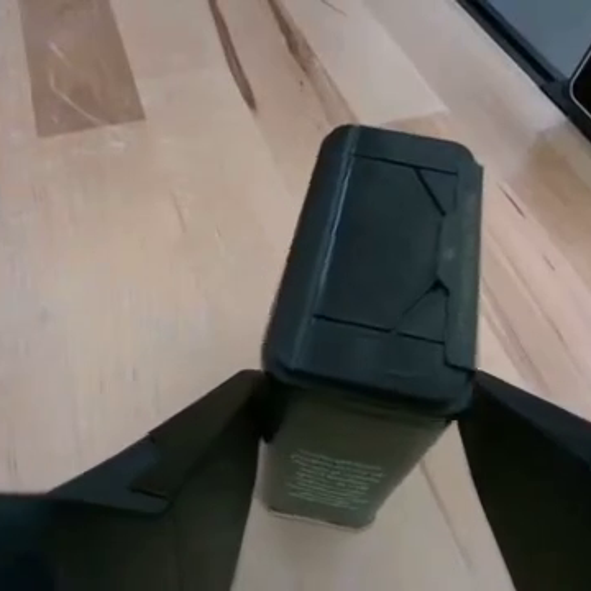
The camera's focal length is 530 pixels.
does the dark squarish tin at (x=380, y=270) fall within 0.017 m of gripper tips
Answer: no
